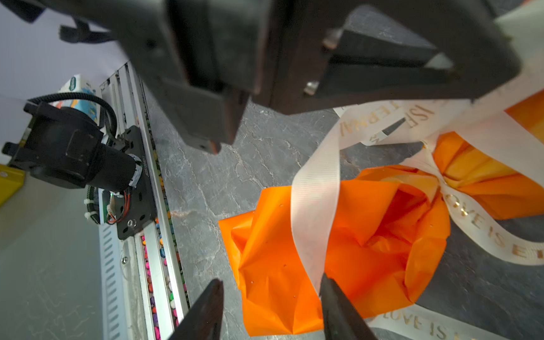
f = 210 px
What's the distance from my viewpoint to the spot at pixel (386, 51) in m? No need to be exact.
Roughly 0.09 m
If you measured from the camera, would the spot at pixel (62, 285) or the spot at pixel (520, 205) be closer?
The spot at pixel (520, 205)
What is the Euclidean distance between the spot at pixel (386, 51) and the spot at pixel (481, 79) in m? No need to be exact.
Roughly 0.03 m
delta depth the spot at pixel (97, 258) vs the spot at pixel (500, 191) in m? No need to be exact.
Roughly 0.19 m
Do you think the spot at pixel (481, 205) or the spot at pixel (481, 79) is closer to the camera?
The spot at pixel (481, 79)
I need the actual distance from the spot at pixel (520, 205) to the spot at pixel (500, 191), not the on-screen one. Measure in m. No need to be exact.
Roughly 0.02 m
